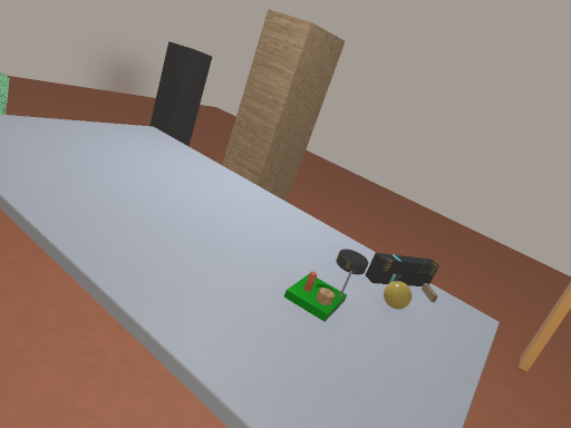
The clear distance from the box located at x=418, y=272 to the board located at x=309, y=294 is 171 millimeters.
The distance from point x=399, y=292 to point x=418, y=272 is 209 millimeters.
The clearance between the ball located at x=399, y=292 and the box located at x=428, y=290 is 130 millimeters.
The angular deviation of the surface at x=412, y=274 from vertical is 0 degrees.
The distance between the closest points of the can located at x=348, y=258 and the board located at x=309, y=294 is 152 millimeters.
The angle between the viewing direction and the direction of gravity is 71 degrees.
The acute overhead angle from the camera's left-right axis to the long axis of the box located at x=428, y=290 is 84 degrees.
